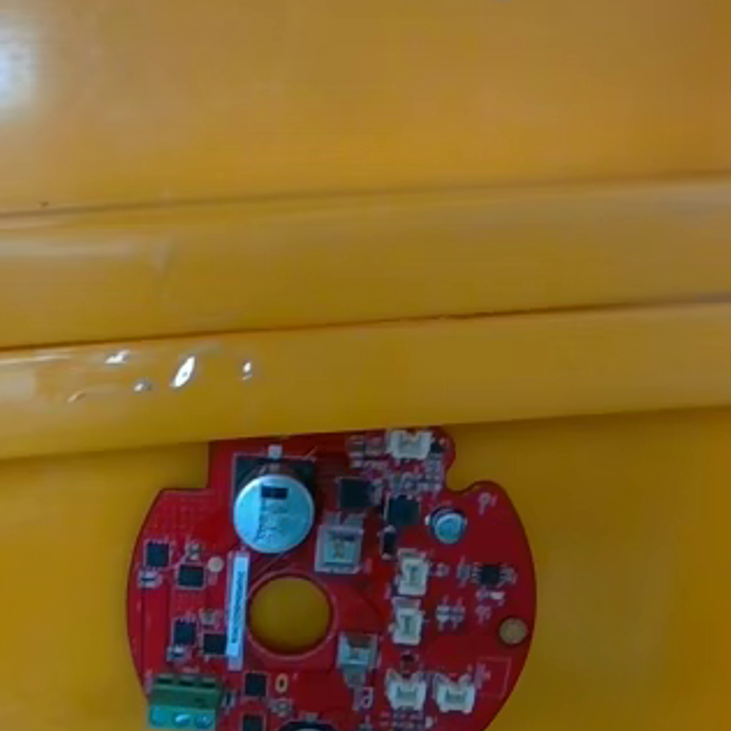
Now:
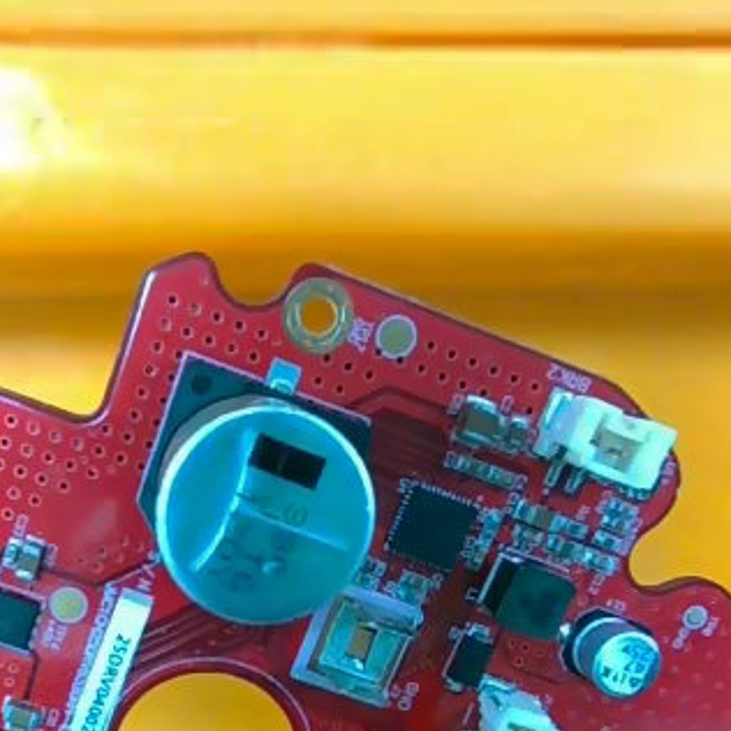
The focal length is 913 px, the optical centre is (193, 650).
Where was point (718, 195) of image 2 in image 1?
[677, 390]
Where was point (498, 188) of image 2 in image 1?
[537, 396]
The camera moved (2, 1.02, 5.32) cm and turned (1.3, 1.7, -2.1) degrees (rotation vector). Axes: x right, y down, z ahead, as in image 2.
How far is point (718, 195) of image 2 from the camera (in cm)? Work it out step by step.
In image 1: (677, 390)
Lens distortion: too large to triangulate
Depth by eye ≈ 8.6 cm
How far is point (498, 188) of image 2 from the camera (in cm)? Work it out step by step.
In image 1: (537, 396)
Lens distortion: small
With the camera's turn undone = (537, 396) rotated by (-1.3, -1.7, 2.1) degrees = (513, 433)
Shift in y = 433 - 188 = 245 px
Pixels from centre = 433 - 650 = -217 px
Depth = (focal length * move down - pixels from centre * move ahead) / shift = (913 * 1.02 - (-217) * 5.32) / 245 = (931.26 - (-1154.44)) / 245 = 2085.7 / 245 = 8.5 cm
